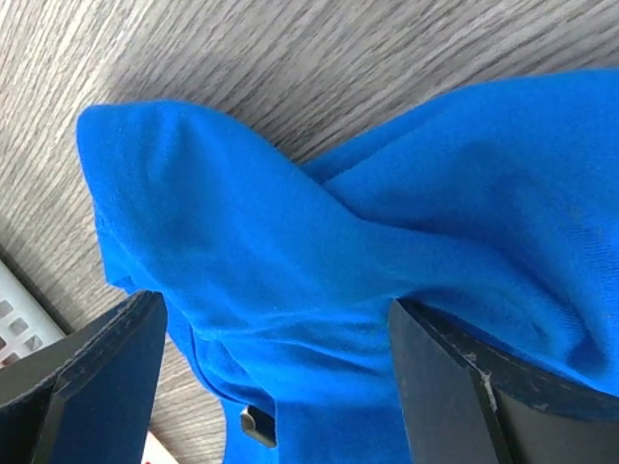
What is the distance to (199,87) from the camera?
147 mm

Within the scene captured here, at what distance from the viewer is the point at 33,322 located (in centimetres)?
24.1

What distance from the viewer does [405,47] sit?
0.381 ft

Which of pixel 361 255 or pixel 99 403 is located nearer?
pixel 99 403

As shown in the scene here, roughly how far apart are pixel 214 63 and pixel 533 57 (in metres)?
0.079

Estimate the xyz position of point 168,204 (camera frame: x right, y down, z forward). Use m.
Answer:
(-0.041, -0.008, 0.152)

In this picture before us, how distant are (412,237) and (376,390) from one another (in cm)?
5.9

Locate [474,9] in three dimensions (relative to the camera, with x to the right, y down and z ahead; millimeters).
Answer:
(33, -45, 106)

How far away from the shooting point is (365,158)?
128 mm

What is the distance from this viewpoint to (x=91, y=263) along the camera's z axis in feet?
0.724

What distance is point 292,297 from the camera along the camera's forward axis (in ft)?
0.489

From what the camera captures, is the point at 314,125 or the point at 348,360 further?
the point at 348,360

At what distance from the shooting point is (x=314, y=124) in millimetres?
136

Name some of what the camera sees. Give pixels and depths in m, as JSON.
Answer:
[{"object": "blue shirt", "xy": [394, 233], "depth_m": 0.128}]

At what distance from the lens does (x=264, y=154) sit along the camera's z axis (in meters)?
0.135

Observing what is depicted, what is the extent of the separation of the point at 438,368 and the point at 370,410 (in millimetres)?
69

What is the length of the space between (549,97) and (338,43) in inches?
1.89

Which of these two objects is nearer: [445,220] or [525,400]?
[525,400]
